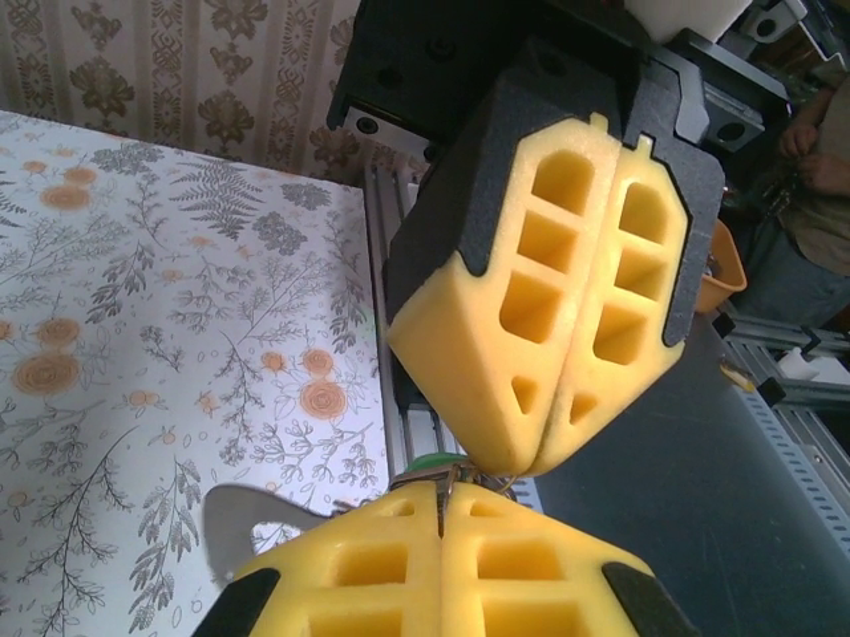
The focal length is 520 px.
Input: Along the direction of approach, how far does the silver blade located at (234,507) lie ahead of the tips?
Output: about 19 cm
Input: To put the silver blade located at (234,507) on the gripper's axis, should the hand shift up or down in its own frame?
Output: down
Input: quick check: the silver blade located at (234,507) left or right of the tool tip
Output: left
